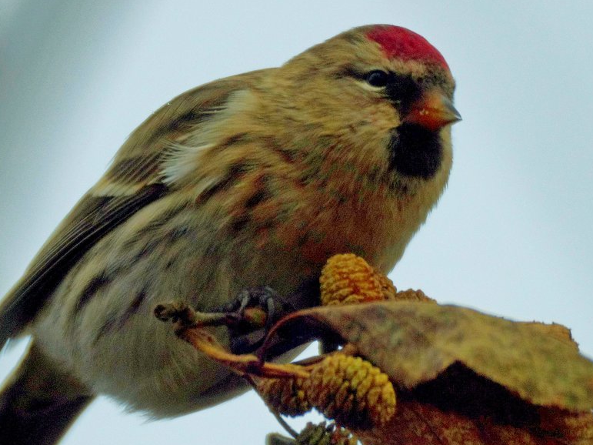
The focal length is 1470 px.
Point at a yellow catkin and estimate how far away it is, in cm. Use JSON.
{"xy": [350, 391], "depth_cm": 24.4}
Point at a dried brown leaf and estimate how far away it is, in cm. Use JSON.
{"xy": [471, 345], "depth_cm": 23.2}
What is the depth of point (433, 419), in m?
0.254
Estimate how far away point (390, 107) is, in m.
0.342
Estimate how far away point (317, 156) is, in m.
0.333
